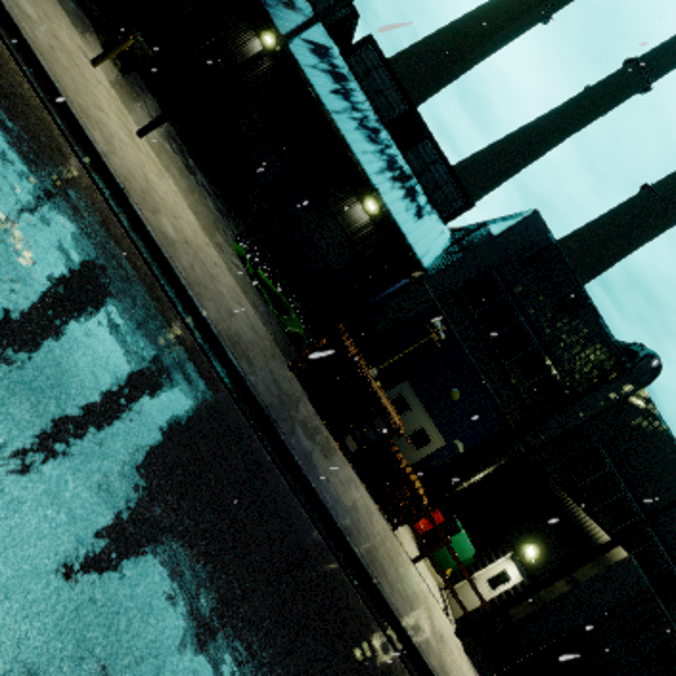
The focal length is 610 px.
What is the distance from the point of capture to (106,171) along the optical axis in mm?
10690

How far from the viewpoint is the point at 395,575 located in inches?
550

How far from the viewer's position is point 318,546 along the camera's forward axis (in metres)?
10.7

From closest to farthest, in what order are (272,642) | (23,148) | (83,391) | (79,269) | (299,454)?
(83,391) < (272,642) < (79,269) < (23,148) < (299,454)

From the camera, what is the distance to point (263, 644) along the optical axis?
680 cm

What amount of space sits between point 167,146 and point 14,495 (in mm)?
17383

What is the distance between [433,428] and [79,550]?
67.3 ft

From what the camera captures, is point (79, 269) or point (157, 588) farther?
point (79, 269)

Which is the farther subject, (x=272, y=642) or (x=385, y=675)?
(x=385, y=675)

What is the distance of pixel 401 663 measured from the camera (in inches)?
451

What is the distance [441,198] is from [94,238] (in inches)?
1058

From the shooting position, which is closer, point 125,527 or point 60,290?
point 125,527

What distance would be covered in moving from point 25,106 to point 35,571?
7.83 meters

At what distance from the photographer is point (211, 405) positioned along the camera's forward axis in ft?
31.6

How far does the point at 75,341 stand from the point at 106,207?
4469 millimetres

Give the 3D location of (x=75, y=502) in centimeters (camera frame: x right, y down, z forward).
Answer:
(-215, 132, 506)

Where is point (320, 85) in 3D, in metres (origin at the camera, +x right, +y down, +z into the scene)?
(-0.74, -10.47, 24.57)

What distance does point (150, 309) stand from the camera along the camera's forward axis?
9451mm

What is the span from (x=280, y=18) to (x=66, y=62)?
14501 mm

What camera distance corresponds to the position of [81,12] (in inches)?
746

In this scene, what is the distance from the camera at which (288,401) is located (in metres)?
13.8

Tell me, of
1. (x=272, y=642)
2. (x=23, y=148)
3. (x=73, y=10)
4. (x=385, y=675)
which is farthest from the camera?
(x=73, y=10)

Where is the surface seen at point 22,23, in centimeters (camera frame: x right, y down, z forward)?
(-579, -577, 1075)
